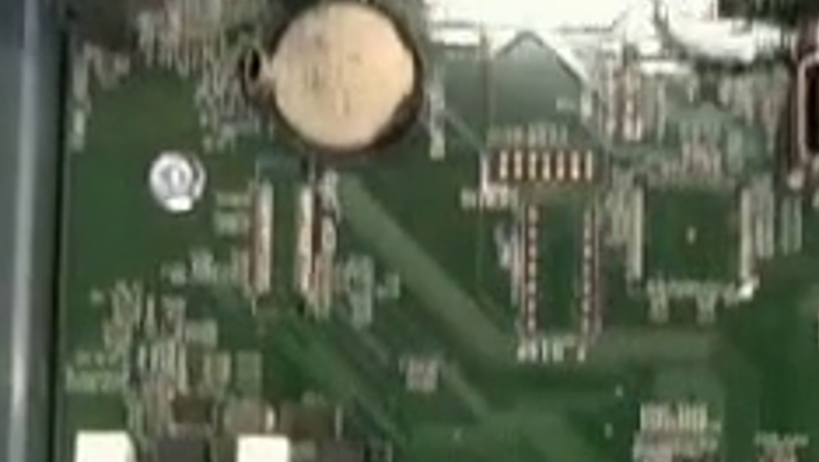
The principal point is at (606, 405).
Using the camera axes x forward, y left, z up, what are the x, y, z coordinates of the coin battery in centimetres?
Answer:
(19.0, 3.7, 4.5)
